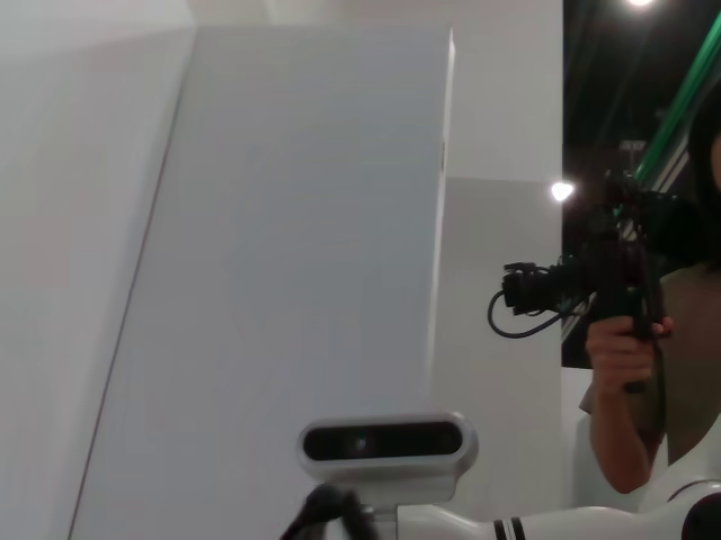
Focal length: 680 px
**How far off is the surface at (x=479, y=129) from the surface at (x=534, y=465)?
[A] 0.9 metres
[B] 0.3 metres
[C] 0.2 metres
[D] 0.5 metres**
A

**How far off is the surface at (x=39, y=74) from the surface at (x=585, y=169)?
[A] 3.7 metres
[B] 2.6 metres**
A

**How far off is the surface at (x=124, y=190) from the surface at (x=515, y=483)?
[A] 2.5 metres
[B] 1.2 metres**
B

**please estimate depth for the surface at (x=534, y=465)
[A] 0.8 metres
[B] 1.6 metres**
B

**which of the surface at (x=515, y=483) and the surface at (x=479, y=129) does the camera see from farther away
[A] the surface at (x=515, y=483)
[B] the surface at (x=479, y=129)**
B

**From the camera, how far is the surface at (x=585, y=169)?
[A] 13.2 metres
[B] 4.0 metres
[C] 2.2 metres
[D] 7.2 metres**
B

